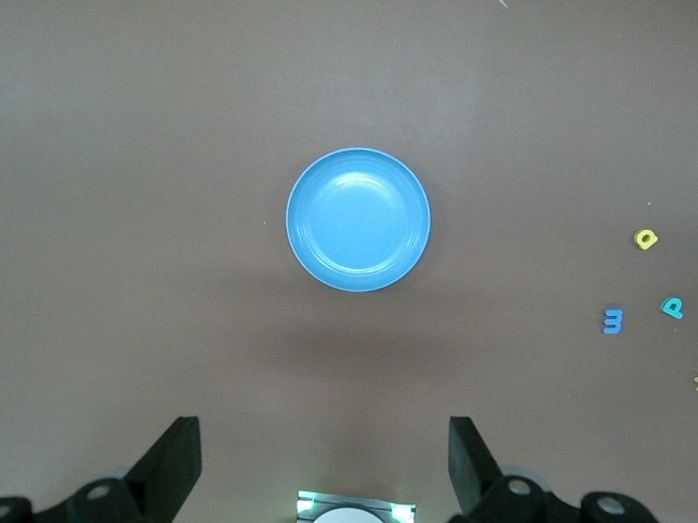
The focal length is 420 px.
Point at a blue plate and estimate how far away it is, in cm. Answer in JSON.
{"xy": [358, 219], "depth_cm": 59.5}
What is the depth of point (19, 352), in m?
0.668
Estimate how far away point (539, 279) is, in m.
0.608
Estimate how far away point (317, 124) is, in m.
0.579
